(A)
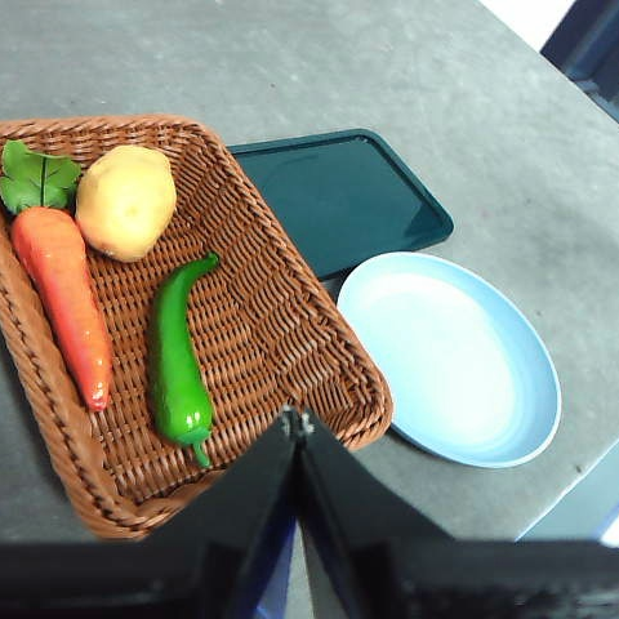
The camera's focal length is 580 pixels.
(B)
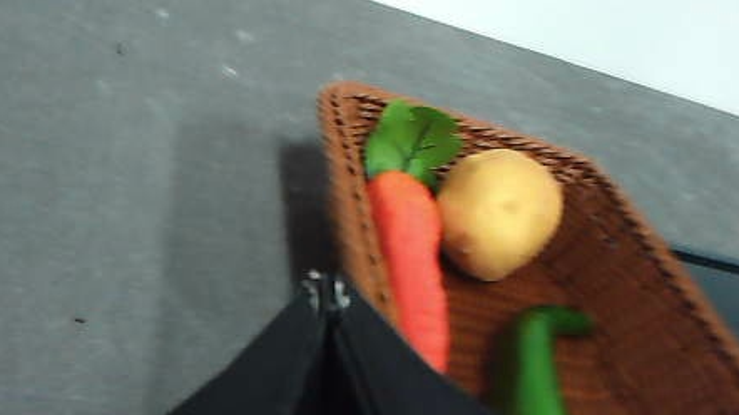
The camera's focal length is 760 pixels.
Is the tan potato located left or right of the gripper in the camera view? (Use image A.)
left
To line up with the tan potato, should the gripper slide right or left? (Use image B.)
right
